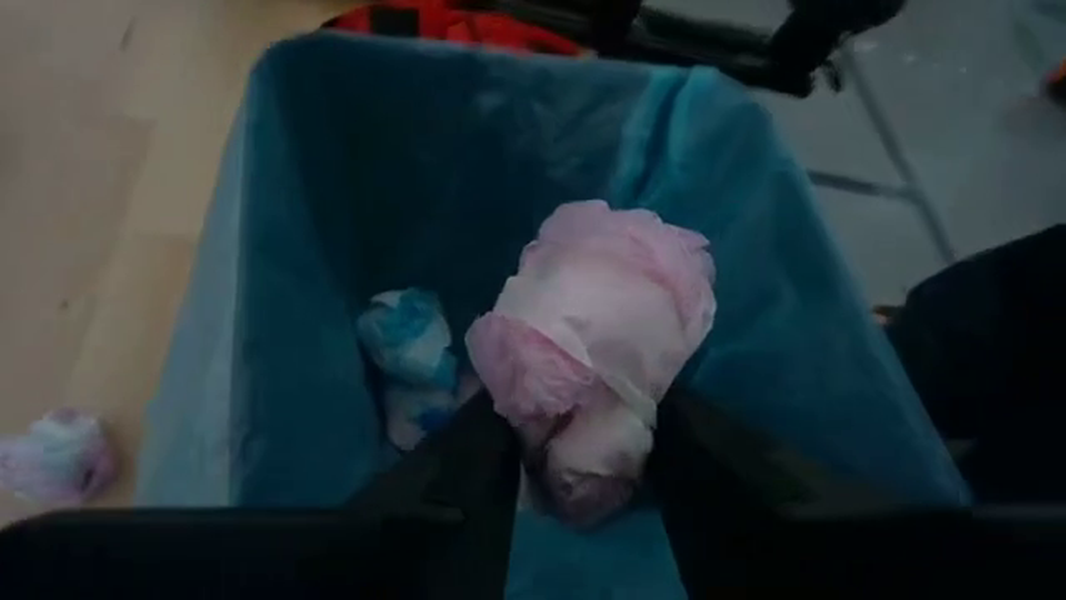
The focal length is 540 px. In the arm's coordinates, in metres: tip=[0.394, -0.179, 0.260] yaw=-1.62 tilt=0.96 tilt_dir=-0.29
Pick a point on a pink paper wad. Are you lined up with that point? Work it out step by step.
Pink paper wad: at (592, 375)
Where the gripper would land if it went straight down: (586, 399)
Error right in the picture ≈ -0.008 m
Error up in the picture ≈ -0.005 m (measured in the arm's xy plane; from this camera angle, the point appears above the landing spot)
Picture right, in the arm's axes = (cos(yaw), sin(yaw)) = (cos(-1.62), sin(-1.62)) = (-0.049, -0.999)
Picture up, in the arm's axes = (-sin(yaw), cos(yaw)) = (0.999, -0.049)
Move = error right · picture right + error up · picture up = -0.008 · (-0.049, -0.999) + (-0.005) · (0.999, -0.049) = (-0.005, 0.008) m
Target = tip + move = (0.394, -0.179) + (-0.005, 0.008) = (0.389, -0.171) m
Distance to move = √((-0.005)² + 0.008²) = 0.009 m
Lined up (within 0.02 m)? 0.009 < 0.02, so yes
